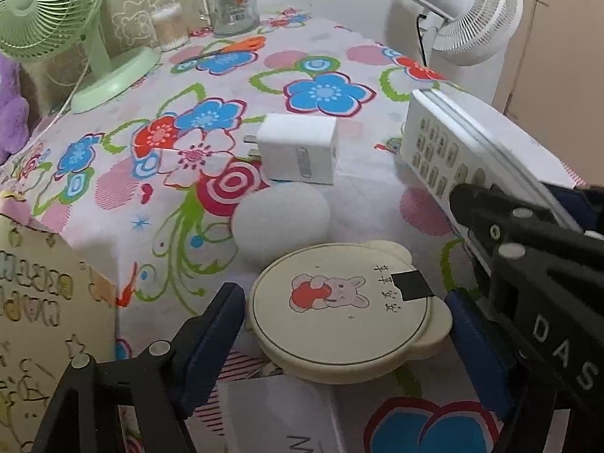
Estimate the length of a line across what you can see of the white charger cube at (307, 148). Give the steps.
True size ≈ 4.8 cm
Endpoints: (257, 144), (337, 151)
Size in the image = sqrt((337 - 257)^2 + (151 - 144)^2) = 80 px
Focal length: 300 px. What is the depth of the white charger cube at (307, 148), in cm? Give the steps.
Depth = focal length * true size / size in the image = 300 * 4.8 / 80 = 18.0 cm
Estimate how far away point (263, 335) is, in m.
0.098
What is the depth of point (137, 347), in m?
0.126
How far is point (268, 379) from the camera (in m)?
0.099
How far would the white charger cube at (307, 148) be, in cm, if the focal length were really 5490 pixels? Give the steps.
Depth = focal length * true size / size in the image = 5490 * 4.8 / 80 = 329.4 cm
